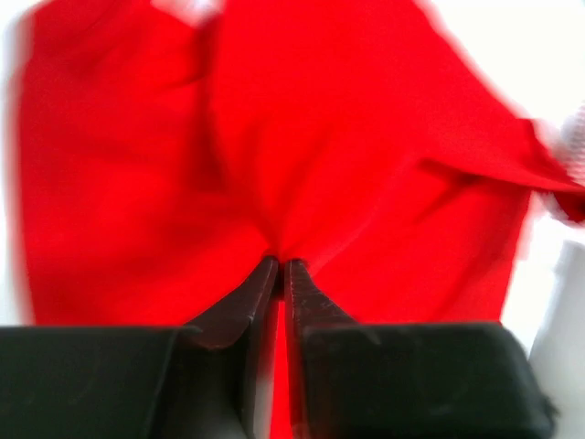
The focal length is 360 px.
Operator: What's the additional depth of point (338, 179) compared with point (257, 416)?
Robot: Point (338, 179) is farther by 0.201 metres.
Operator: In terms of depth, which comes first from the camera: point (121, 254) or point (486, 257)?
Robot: I'd say point (121, 254).
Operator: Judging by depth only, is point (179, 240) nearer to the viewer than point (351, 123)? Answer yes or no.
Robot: yes
